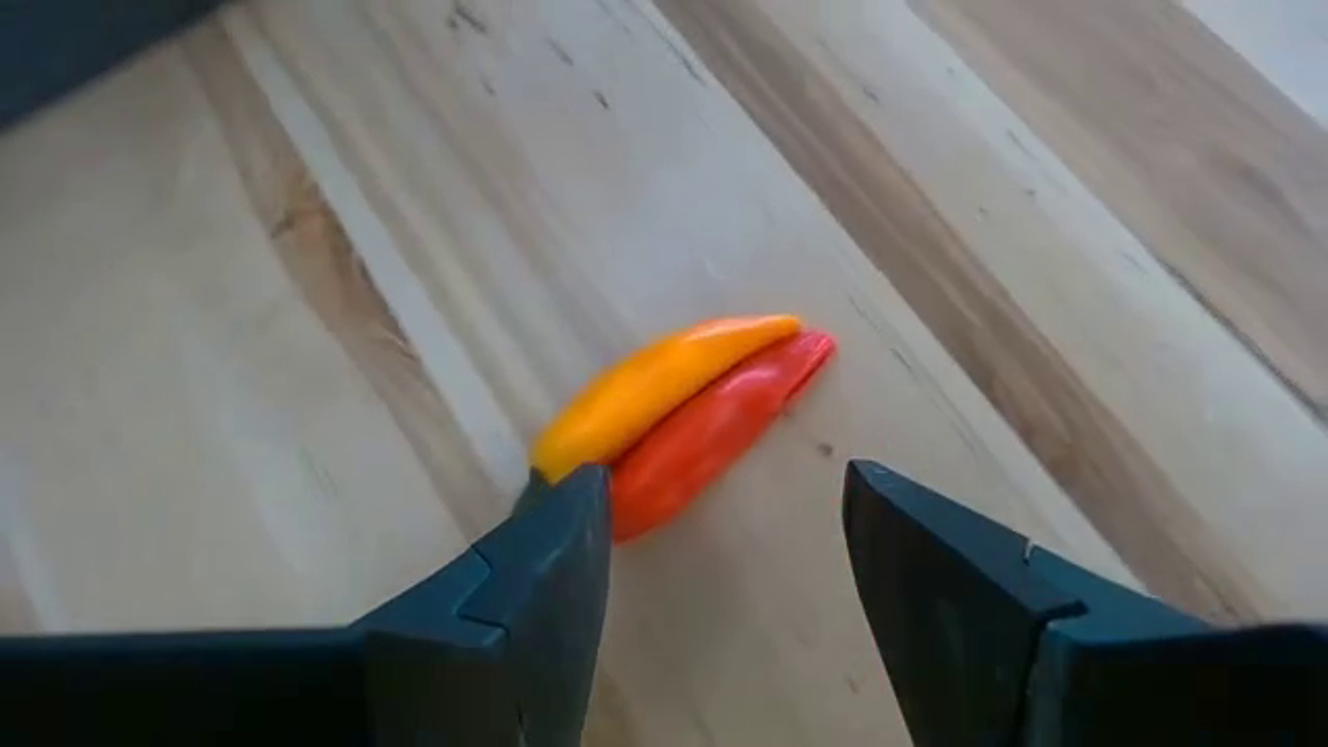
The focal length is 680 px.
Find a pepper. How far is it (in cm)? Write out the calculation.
Pixel: (712, 428)
Endpoints: (689, 401), (738, 455)
Size in the image = √((738 − 689)² + (455 − 401)²) = 73 px
Actual size ≈ 1.3 cm
Depth = focal length × actual size / size in the image = 680 × 1.3 / 73 = 12.1 cm
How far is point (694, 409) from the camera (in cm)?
12.3
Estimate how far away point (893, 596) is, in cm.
8.7
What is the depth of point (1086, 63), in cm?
14.1
